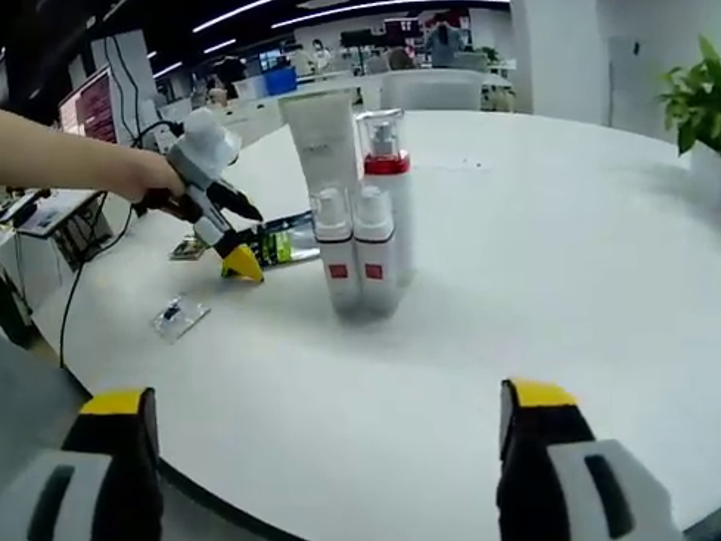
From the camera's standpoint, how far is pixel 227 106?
2642 millimetres

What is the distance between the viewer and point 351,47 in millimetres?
4278

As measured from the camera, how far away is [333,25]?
174.76 inches

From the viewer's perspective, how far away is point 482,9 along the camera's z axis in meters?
3.69

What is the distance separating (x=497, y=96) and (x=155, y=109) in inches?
159.38

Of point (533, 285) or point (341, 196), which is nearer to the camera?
point (341, 196)

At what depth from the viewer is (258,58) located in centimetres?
435.2

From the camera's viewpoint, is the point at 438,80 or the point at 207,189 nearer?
the point at 207,189

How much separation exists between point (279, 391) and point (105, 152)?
0.30 meters

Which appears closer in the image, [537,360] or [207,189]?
[537,360]

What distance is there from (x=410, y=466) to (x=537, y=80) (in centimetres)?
275.9

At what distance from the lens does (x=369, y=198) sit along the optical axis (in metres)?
0.22

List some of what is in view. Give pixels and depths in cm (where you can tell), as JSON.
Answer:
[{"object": "red-collared pump bottle", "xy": [384, 170], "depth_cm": 24.2}, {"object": "small clear packet", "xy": [180, 319]}, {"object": "white bottles", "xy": [363, 243], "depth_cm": 23.9}, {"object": "tall white tube", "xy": [326, 148], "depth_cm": 24.6}]

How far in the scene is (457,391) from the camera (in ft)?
0.70

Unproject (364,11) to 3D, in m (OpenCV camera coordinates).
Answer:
(0.230, -4.674, 4.169)

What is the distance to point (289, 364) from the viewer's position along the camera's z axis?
0.827 ft

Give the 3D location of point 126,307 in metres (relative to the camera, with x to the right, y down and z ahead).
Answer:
(-0.316, 0.057, 0.332)

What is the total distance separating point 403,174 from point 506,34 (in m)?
6.08
